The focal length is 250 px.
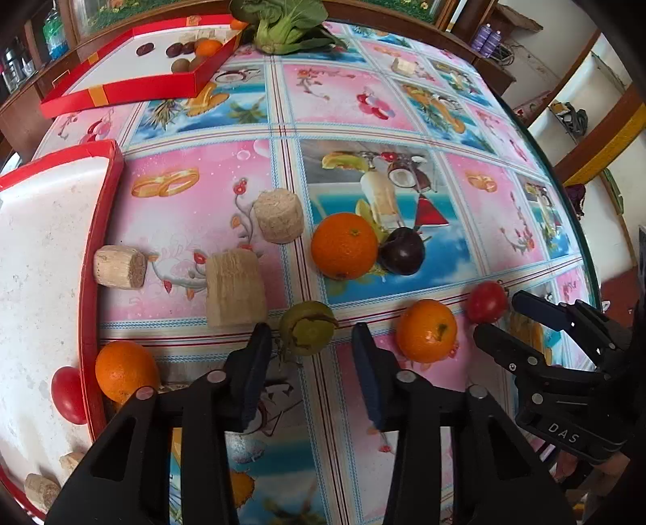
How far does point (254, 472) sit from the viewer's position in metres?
0.097

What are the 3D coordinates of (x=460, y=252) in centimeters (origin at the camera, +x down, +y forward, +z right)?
(-1.0, 16.6, 11.5)

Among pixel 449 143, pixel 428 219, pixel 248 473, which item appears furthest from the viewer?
pixel 449 143

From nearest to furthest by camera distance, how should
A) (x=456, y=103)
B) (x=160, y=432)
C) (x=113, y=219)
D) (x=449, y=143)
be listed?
(x=160, y=432), (x=113, y=219), (x=449, y=143), (x=456, y=103)

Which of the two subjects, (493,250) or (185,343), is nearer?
(185,343)

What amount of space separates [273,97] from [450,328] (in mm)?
232

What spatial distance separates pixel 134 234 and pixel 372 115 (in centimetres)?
22.6

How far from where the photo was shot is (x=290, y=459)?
0.103 metres

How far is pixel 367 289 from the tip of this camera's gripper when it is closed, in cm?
4.1

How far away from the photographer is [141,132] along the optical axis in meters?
0.159

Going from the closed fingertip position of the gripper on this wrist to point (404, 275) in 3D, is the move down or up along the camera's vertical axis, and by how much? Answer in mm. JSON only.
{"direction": "up", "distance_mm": 29}

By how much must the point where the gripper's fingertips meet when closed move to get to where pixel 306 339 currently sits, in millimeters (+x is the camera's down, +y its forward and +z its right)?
(-3, -27, -2)

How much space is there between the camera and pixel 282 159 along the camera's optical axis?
16.5 cm

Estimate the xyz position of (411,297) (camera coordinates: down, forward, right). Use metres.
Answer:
(0.021, 0.146, 0.063)

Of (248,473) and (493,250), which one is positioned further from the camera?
(493,250)

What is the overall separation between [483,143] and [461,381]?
28.9 centimetres

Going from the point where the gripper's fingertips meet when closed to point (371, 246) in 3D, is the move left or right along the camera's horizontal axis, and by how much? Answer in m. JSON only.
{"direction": "right", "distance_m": 0.031}

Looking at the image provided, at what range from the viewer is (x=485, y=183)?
0.205 metres

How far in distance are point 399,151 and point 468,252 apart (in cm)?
10.3

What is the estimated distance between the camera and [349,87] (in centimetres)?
21.8

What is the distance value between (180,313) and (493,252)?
0.240 m

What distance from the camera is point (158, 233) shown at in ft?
0.439

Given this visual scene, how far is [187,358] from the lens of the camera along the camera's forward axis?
0.114 m

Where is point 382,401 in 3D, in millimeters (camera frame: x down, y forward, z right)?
(42, 66, 22)

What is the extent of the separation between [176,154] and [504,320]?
0.949 feet

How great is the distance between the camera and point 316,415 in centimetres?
11.4

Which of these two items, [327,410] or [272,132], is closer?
[327,410]
